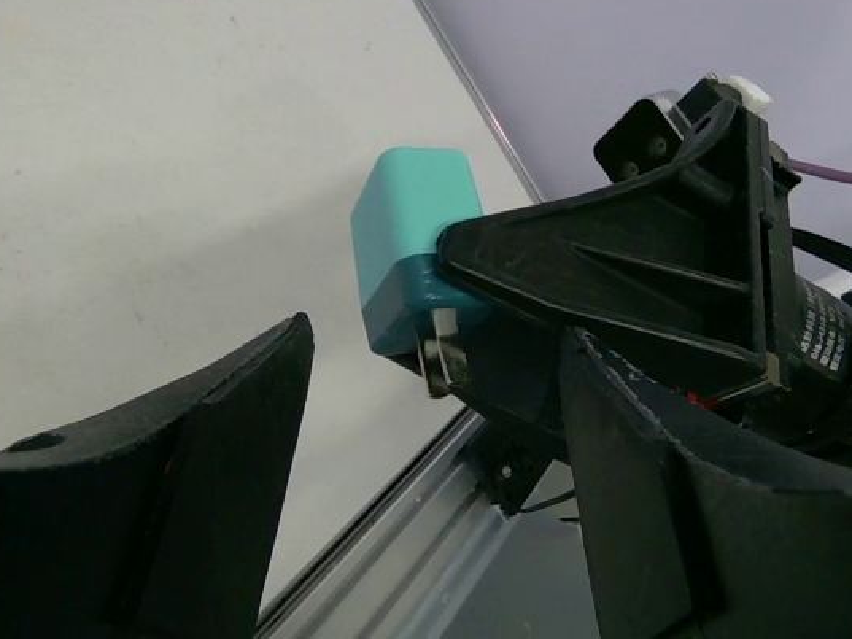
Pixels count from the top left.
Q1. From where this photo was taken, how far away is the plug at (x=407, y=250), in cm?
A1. Around 14.9 centimeters.

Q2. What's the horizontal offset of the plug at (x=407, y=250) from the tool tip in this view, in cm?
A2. 0.7 centimeters left.

